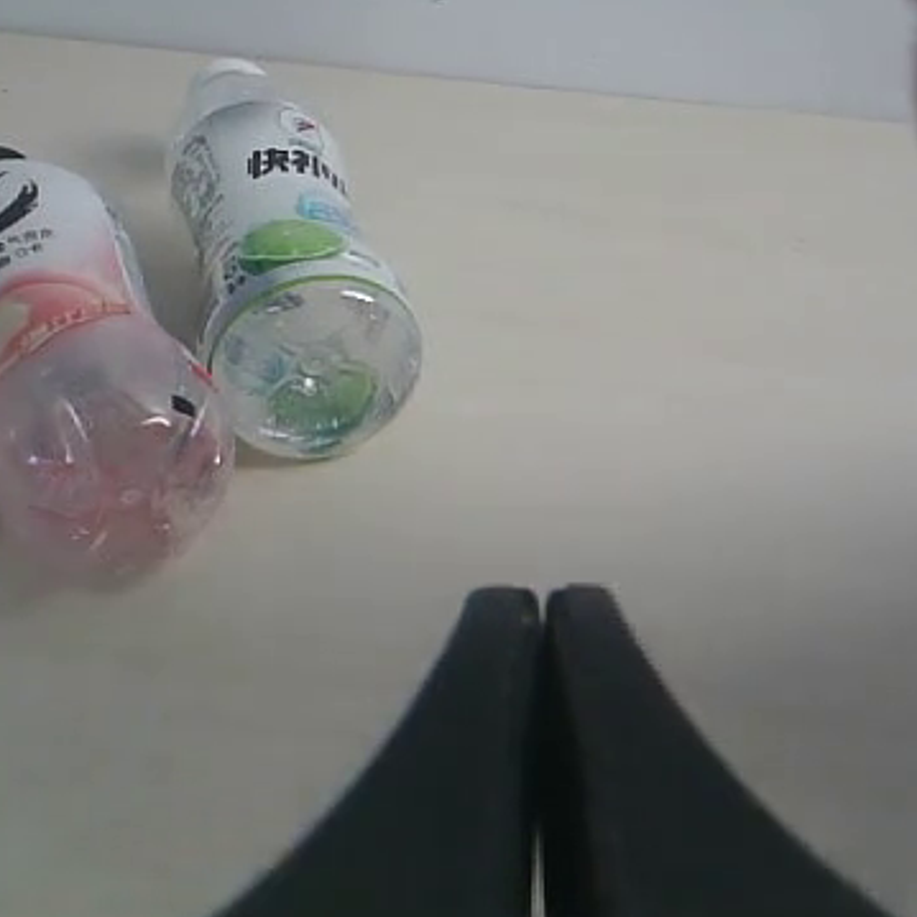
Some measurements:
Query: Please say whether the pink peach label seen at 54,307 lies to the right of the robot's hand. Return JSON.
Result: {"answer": false}
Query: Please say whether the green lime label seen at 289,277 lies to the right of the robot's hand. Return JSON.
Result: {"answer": false}
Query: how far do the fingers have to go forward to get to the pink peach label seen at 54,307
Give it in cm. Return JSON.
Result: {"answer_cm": 24.1}
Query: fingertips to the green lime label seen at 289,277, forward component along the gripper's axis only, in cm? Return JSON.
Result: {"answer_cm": 24.8}
